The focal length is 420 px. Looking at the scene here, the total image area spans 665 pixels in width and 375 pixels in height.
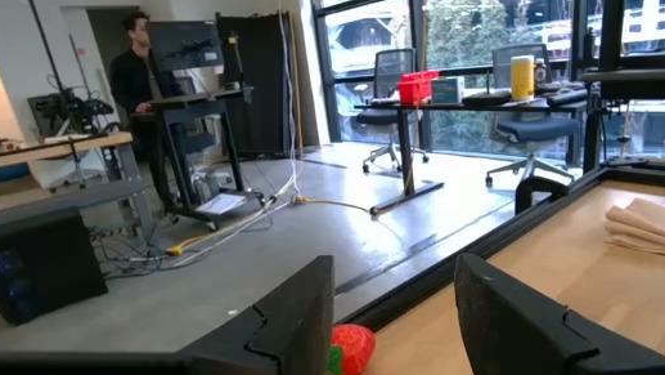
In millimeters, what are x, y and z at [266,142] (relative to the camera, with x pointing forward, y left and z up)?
(5004, 763, 527)

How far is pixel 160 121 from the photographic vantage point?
9.676 feet

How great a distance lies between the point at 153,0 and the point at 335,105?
89.34 inches

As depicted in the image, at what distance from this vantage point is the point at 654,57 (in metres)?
0.958

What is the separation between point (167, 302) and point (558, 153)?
2975 millimetres

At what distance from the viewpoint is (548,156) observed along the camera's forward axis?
3.273m

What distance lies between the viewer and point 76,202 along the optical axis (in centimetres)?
245.9

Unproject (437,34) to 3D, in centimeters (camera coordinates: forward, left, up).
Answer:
(394.4, -100.7, 145.3)

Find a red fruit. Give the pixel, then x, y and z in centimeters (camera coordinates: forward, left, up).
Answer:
(350,352), at (32.2, -1.5, -13.0)

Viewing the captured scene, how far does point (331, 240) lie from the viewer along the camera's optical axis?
268.2cm

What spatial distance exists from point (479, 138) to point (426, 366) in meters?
3.777

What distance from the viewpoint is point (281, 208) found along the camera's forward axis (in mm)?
3464

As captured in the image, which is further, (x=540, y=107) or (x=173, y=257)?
(x=173, y=257)

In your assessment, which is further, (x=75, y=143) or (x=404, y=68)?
(x=404, y=68)

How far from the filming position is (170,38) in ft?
9.477

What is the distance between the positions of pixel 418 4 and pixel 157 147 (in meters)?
2.713

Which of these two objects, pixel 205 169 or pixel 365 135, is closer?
pixel 205 169

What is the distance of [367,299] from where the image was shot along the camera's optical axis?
195.7 centimetres
